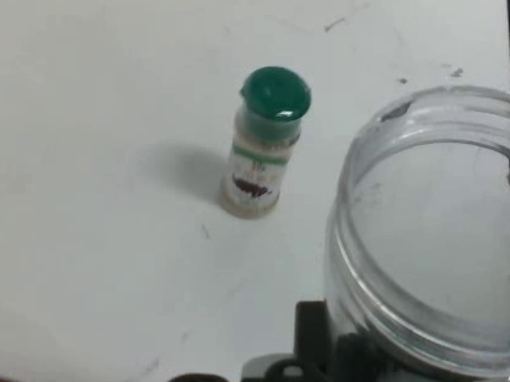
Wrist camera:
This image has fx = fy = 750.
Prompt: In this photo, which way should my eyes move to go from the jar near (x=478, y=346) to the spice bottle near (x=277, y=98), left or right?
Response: Left.

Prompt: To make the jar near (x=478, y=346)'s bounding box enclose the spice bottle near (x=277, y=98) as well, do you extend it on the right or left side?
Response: Left.

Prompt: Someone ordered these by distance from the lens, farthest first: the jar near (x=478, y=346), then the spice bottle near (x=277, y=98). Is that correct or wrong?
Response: Wrong.

